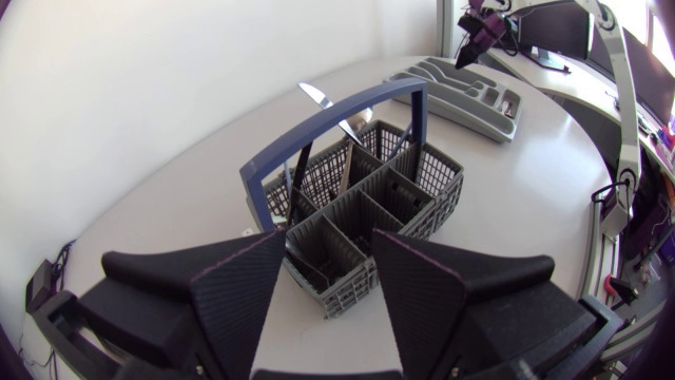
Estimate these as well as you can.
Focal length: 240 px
distance from camera to the basket located at [368, 206]: 26.5 centimeters.
the surface at [434, 46] depth (from camera): 119.4 centimeters.
depth gap the surface at [172, 59] vs the surface at [369, 194]: 17.8 centimeters.
depth to the surface at [460, 12]: 111.0 centimeters.
depth of the surface at [439, 187]: 30.8 centimeters.
distance from camera to the surface at [359, 344]: 23.1 centimeters.
